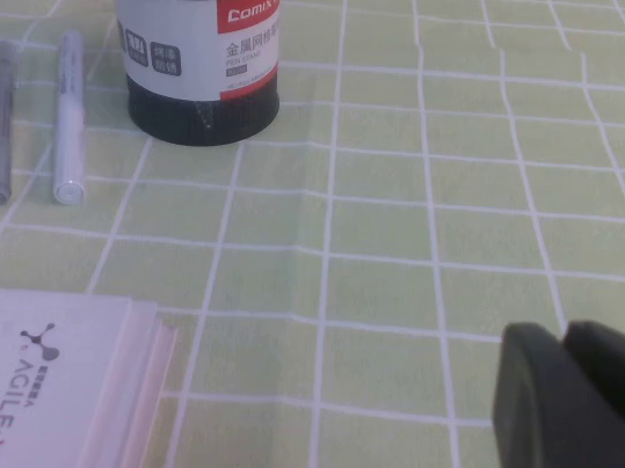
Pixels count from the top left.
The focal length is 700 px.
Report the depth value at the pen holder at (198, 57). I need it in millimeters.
326
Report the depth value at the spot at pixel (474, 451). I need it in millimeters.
239
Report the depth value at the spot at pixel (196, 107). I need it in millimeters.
344
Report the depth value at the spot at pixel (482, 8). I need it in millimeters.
491
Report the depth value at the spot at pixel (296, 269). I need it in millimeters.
298
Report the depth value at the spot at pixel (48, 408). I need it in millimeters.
225
